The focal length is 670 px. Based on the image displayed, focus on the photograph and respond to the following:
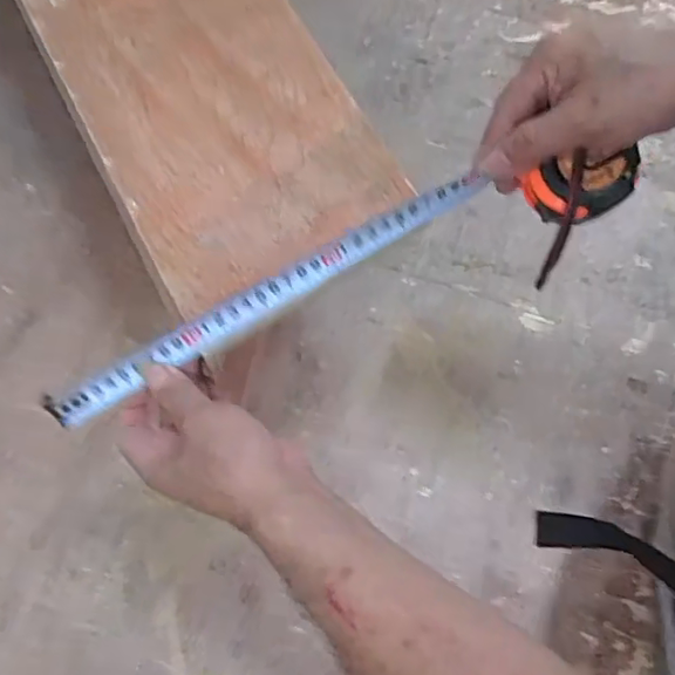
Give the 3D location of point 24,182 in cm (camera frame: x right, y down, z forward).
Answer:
(-32.2, -15.9, 68.4)

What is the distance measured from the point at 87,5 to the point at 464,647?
1.763ft

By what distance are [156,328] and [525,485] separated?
1.165 ft

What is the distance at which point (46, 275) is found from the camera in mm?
645

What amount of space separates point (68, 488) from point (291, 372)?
8.33 inches

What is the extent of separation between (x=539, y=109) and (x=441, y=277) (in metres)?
0.276

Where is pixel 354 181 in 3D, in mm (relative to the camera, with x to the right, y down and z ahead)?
(11, -104, 442)

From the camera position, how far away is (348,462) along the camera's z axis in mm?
564

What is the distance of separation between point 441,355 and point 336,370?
97mm

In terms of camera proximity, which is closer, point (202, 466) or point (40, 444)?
point (202, 466)

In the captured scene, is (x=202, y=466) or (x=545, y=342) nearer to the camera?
(x=202, y=466)

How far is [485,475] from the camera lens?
1.845 feet

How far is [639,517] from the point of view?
0.543m

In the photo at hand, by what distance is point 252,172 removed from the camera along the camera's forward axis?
0.459 metres

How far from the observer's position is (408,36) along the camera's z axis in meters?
0.792

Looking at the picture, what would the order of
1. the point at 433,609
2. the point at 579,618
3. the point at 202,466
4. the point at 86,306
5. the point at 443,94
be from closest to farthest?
the point at 433,609 → the point at 202,466 → the point at 579,618 → the point at 86,306 → the point at 443,94

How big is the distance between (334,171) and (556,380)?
292 millimetres

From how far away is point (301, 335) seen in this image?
61.5cm

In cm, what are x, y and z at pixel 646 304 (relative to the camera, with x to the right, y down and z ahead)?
(29.1, -3.2, 62.9)

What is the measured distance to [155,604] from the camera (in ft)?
1.703

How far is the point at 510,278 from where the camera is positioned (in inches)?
25.40

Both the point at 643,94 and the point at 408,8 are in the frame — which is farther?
the point at 408,8

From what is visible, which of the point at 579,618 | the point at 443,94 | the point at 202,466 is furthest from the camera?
the point at 443,94
